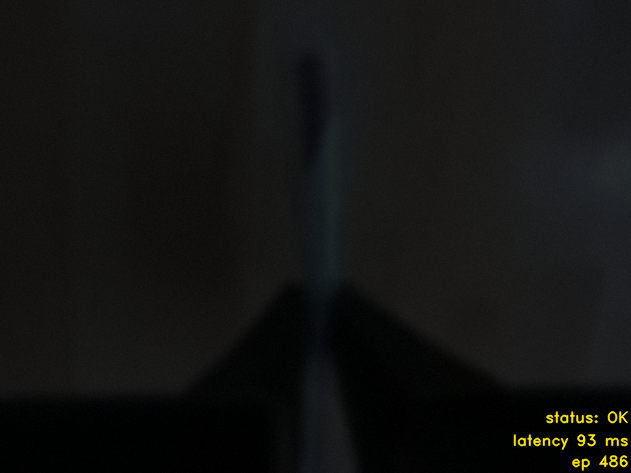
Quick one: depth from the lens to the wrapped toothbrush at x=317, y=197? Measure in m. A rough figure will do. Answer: 0.12 metres
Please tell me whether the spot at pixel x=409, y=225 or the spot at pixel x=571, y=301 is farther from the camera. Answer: the spot at pixel x=571, y=301
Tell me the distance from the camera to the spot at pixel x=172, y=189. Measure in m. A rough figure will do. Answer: 0.11 metres
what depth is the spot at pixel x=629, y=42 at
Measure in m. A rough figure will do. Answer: 0.15 metres
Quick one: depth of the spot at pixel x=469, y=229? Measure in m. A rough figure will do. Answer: 0.14 metres
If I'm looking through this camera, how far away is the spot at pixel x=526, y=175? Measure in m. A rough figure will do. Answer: 0.14 metres
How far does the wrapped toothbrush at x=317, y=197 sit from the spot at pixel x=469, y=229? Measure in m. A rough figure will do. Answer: 0.05 metres
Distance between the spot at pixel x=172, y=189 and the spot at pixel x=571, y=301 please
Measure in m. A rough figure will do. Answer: 0.14 metres
